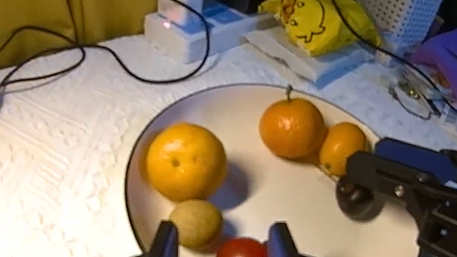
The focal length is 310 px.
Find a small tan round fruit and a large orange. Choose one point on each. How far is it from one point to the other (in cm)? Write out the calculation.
Small tan round fruit: pixel (196, 230), depth ~ 14.6 cm
Large orange: pixel (186, 161), depth ~ 15.4 cm
Gap in the image plane ~ 3.3 cm
Depth gap = 15.4 - 14.6 = 0.8 cm
Total distance = sqrt(gap in the image plane**2 + depth gap**2) = sqrt(3.3**2 + 0.8**2) = 3.4 cm
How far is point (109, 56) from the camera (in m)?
0.28
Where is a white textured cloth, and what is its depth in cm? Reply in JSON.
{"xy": [44, 182], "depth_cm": 17.9}
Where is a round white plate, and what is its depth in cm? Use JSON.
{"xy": [305, 202], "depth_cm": 19.1}
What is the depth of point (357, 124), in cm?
21.7
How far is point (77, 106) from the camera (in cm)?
23.0
